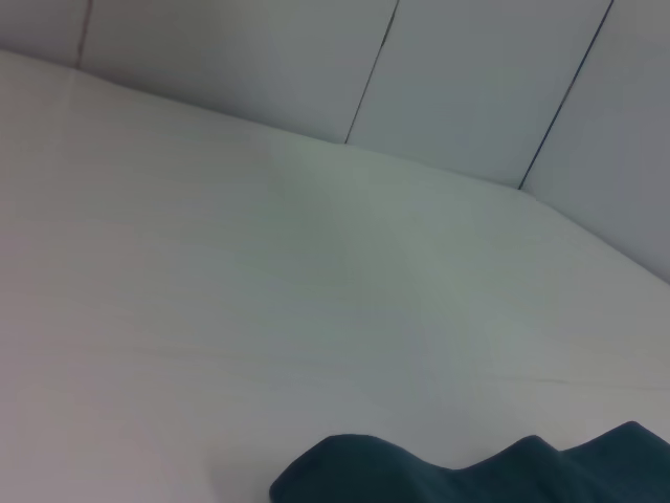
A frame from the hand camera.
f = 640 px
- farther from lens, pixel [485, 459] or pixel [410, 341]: pixel [410, 341]
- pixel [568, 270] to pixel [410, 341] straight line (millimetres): 415
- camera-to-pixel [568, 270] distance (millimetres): 801
